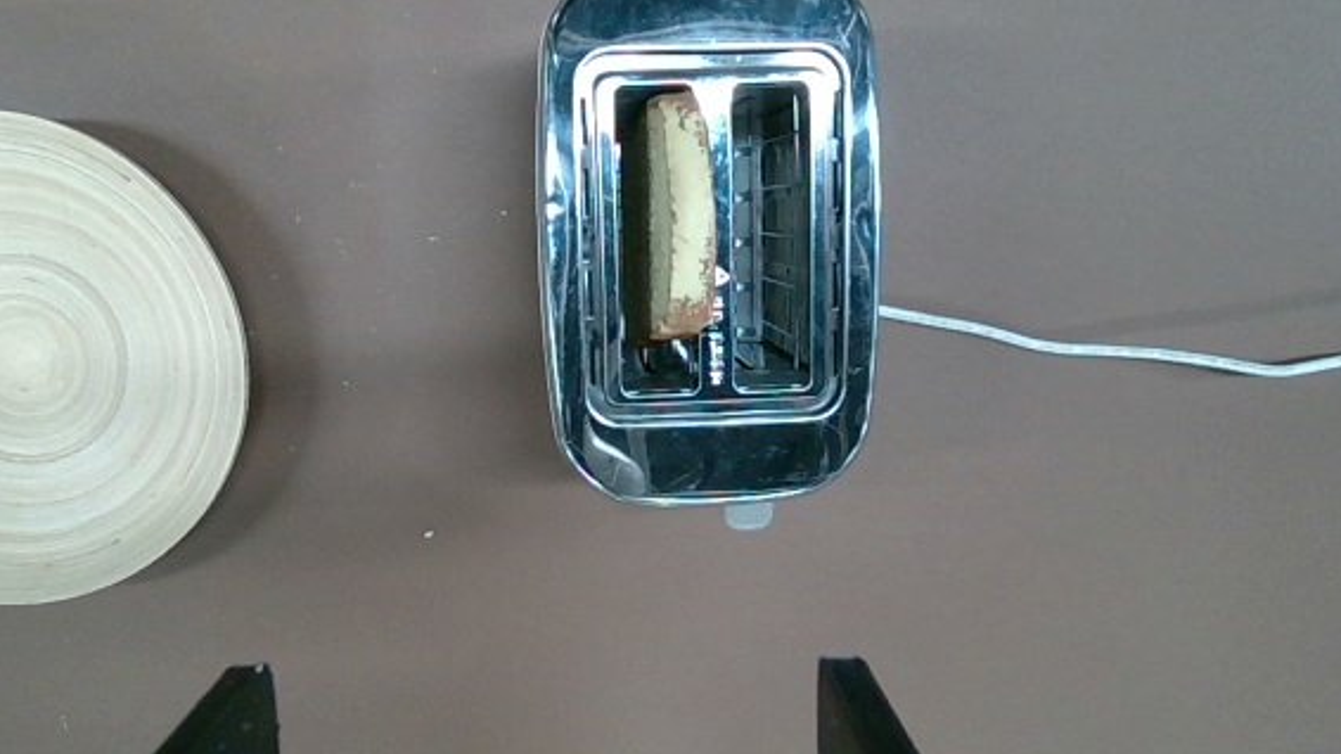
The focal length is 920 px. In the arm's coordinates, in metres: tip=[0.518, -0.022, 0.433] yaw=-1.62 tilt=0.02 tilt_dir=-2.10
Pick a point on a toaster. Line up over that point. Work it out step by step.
Toaster: at (728, 55)
Spot straight below the gripper: (570, 403)
Gap right in the picture ≈ 0.073 m
Gap up in the picture ≈ 0.153 m
Picture right, in the arm's axes = (cos(yaw), sin(yaw)) = (cos(-1.62), sin(-1.62)) = (-0.049, -0.999)
Picture up, in the arm's axes = (-sin(yaw), cos(yaw)) = (0.999, -0.049)
Move = gap right × picture right + gap up × picture up = 0.073 × (-0.049, -0.999) + 0.153 × (0.999, -0.049) = (0.149, -0.080) m
Goal = tip + move = (0.518, -0.022) + (0.149, -0.080) = (0.667, -0.102) m
Length of the move = √(0.149² + (-0.080)²) = 0.169 m
Lined up to begin with (within 0.02 m)? 0.169 ≥ 0.02, so no
